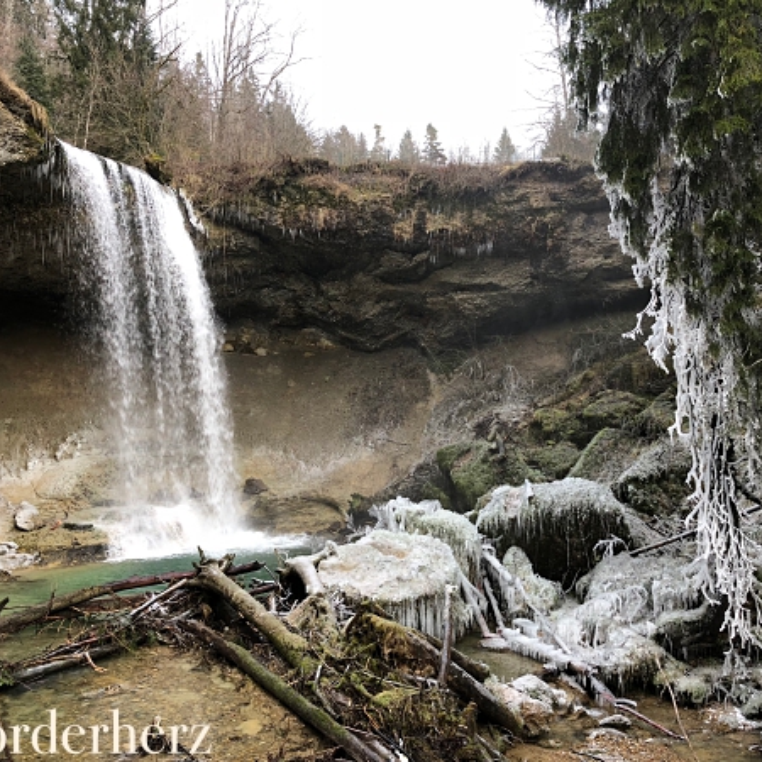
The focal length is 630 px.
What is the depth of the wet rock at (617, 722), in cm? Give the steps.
Opposite edges: (598, 720), (631, 726)
Physical size ≈ 25.3 cm
Size in pixels = √((631 − 598)² + (726 − 720)²) = 34 px
Depth = focal length × physical size ÷ size in pixels = 630 × 25.3 ÷ 34 = 468.8 cm
